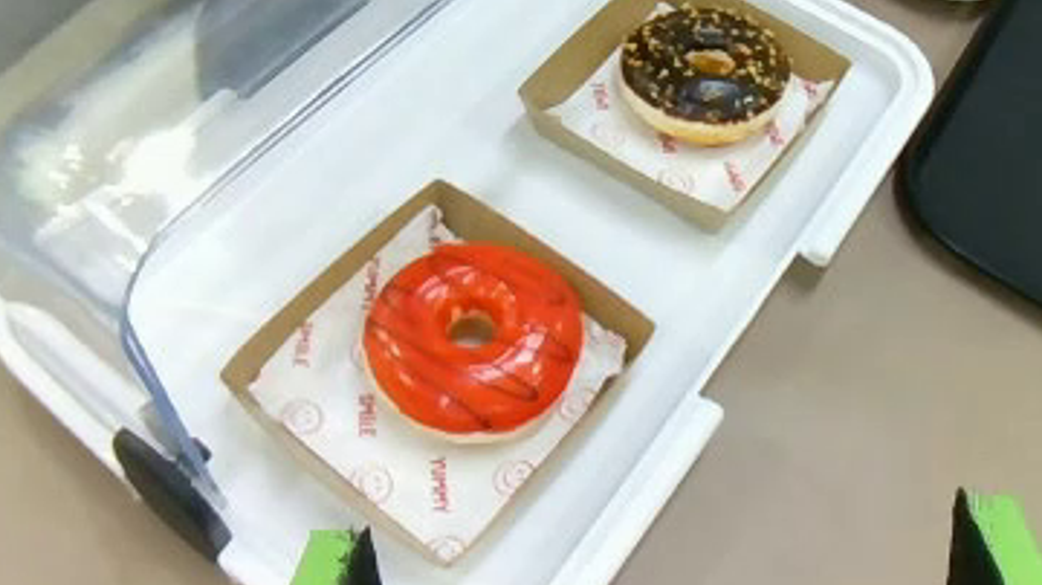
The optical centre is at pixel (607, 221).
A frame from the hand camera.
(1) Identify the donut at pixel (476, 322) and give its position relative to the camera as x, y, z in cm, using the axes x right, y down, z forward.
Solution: (-5.7, 4.4, 45.1)
